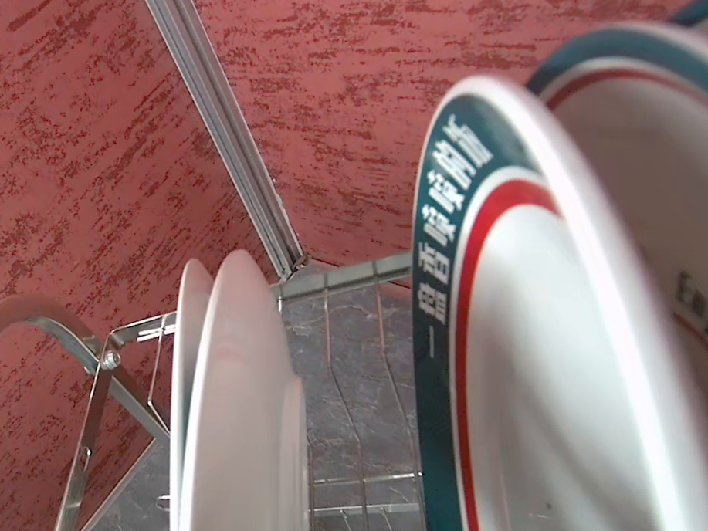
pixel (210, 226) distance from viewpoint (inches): 27
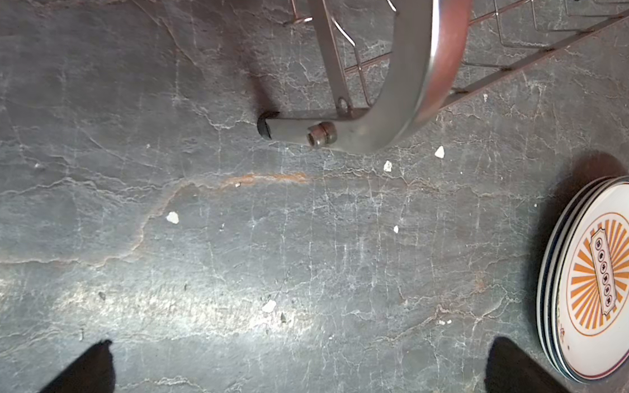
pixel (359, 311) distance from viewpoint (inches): 11
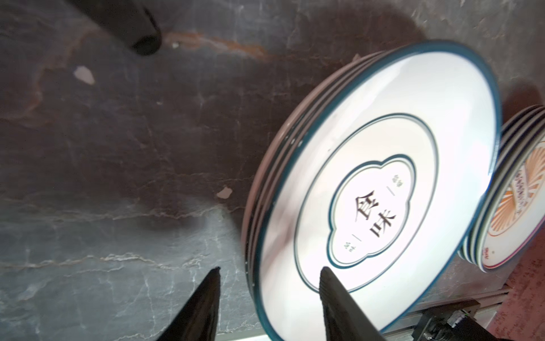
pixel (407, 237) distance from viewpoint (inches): 7
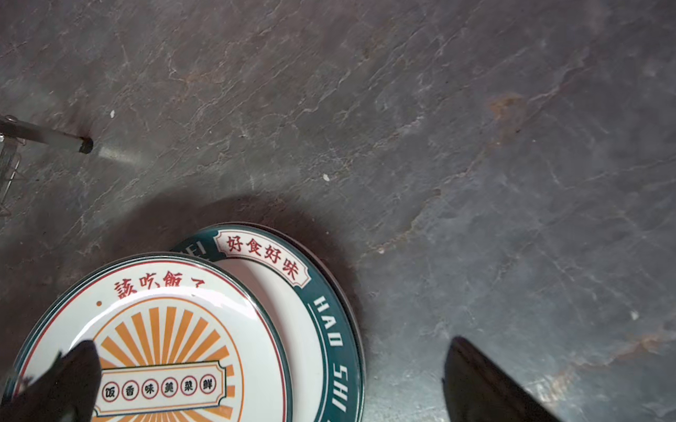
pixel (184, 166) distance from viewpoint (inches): 12
